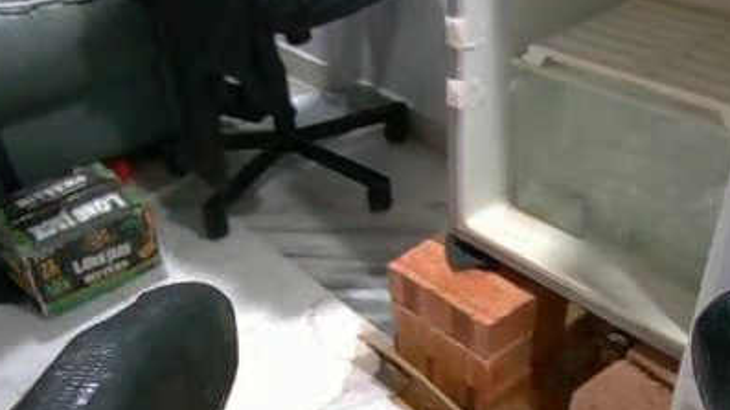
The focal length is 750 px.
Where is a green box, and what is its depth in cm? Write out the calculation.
Location: (74, 236)
Edge pixels: (9, 266), (146, 204)
Apparent size = sqrt((146 - 9)^2 + (266 - 204)^2) = 150 px
True size ≈ 23.5 cm
Distance from the camera = focal length * true size / apparent size = 750 * 23.5 / 150 = 117.5 cm
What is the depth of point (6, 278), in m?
1.301
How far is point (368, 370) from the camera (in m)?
1.125
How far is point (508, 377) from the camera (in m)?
1.001
